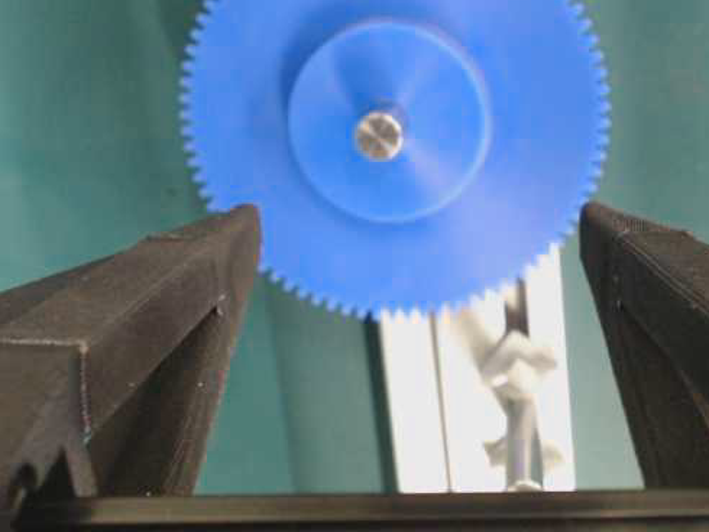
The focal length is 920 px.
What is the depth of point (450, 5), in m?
0.253
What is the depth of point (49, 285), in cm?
11.8
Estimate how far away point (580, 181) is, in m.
0.262
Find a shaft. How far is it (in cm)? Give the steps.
Location: (378, 135)
Opposite edges: (379, 112), (379, 159)
Apparent size = 159 − 112 = 47 px
True size ≈ 1.2 cm
Distance from the camera = focal length × true size / apparent size = 920 × 1.2 / 47 = 23.5 cm
